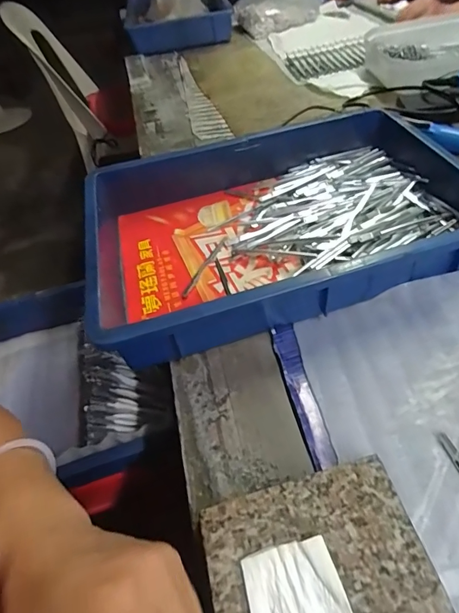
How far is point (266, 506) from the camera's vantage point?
298 millimetres

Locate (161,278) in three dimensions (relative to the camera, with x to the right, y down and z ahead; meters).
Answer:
(-0.080, -0.036, 0.488)

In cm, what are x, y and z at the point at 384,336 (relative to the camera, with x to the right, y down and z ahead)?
(15.1, 2.8, 39.8)

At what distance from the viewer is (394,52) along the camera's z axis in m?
0.720

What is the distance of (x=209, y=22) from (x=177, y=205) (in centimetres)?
78.9

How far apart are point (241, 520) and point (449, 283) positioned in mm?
298

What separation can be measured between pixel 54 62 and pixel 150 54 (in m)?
0.545

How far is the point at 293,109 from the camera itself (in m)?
0.745

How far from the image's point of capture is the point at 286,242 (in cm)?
47.9

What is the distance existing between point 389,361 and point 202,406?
0.177 meters

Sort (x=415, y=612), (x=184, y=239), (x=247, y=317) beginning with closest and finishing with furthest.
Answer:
(x=415, y=612) → (x=247, y=317) → (x=184, y=239)

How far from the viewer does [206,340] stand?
40.1 centimetres

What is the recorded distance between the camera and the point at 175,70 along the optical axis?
95.0cm

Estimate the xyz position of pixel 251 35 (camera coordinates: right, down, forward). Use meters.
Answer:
(0.062, -0.761, 1.057)

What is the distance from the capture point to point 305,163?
583 mm

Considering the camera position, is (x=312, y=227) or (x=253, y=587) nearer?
(x=253, y=587)

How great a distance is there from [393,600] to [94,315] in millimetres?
289

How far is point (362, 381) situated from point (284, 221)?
0.746 ft

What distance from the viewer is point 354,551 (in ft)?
0.905

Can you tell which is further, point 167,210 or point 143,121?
point 143,121

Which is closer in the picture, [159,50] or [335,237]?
[335,237]

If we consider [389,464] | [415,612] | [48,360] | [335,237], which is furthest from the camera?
[48,360]

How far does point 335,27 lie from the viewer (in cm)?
104.8
